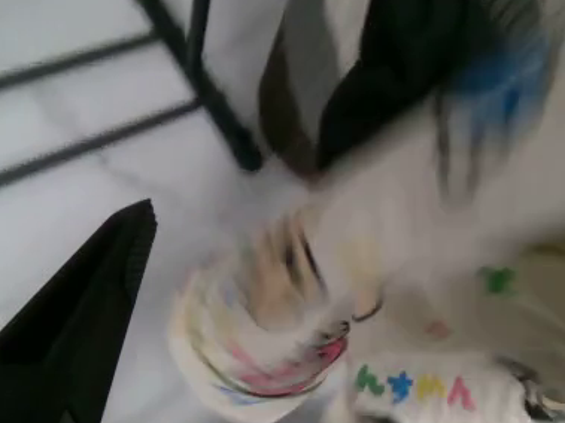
[request] Which would the camera see as farther away: pixel [228, 61] or pixel [368, 72]?
[reply] pixel [228, 61]
[request] Tell me if pixel [20, 233] is nearer to the camera than 1000 millimeters. Write 1 for yes and 0 for no.
[reply] 1
[request] I'd like the distance from the camera to pixel [221, 3]. (Unit: millimeters) Digits only.
[reply] 918
[request] I want to know how far pixel [234, 94] is from the camera. (Unit: millimeters) Digits only.
[reply] 840
[request] Report the point-to-point distance between pixel [234, 94] and pixel [20, 233]. (Unit: millimeters) Digits only.
[reply] 397
[request] Depth-wise, which is further back, pixel [15, 258] or pixel [178, 17]?
[reply] pixel [178, 17]
[request] Could you work out the distance between pixel [228, 61] and pixel [221, 3] in millimeters? Digits only.
[reply] 134
